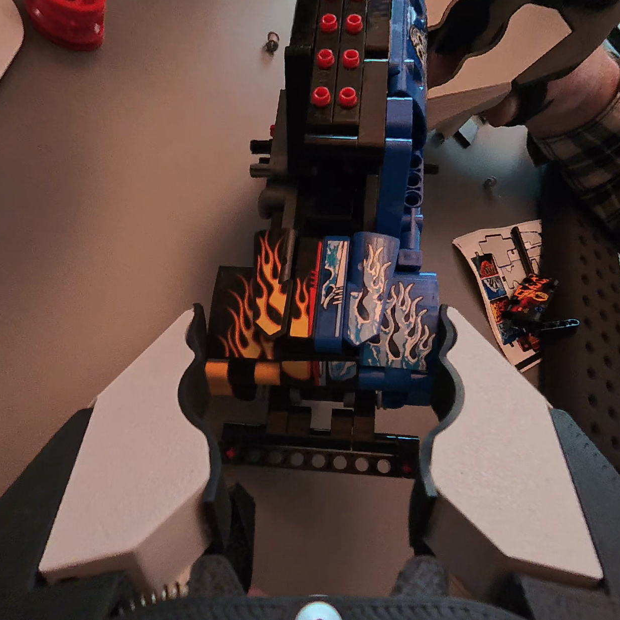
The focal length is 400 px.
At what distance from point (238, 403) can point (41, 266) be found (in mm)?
91

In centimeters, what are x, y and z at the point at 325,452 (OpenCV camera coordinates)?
(0.6, 5.1, 13.7)

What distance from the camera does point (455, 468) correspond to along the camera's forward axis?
0.233ft

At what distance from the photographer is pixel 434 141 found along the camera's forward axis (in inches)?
13.02

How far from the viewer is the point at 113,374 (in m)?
0.154

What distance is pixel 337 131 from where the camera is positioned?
0.125 m

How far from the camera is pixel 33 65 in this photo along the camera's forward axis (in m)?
0.189

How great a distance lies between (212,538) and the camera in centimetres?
7.4

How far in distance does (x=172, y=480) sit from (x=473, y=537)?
52 millimetres

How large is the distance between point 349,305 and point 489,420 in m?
0.052

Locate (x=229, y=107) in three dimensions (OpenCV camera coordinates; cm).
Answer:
(-4.3, -10.9, 23.6)

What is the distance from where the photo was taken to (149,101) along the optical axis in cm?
21.1

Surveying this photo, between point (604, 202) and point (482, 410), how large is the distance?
37.7cm

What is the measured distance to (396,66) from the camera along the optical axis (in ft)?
0.436

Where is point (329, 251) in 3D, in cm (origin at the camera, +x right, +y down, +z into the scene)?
(0.6, -1.6, 12.5)

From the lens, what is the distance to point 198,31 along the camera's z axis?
0.246 m
